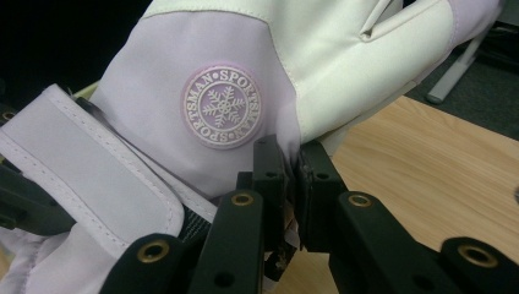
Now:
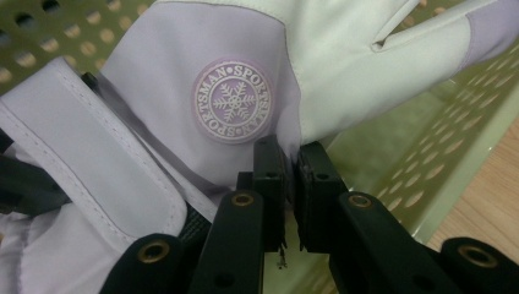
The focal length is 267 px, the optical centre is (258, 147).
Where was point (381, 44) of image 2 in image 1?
moved
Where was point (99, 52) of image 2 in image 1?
hidden
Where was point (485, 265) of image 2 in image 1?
on the gripper
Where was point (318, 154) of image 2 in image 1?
on the gripper
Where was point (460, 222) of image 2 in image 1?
hidden
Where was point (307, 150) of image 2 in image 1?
on the gripper
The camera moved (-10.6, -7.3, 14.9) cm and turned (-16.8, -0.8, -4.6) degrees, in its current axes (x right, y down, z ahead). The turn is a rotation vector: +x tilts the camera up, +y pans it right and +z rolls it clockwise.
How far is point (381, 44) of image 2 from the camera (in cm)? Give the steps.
Match in image 1: it moved, so can't triangulate
Estimated depth ≈ 9.5 cm
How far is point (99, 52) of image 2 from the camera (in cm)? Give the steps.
Match in image 1: hidden, so can't triangulate
Estimated depth ≈ 18.3 cm
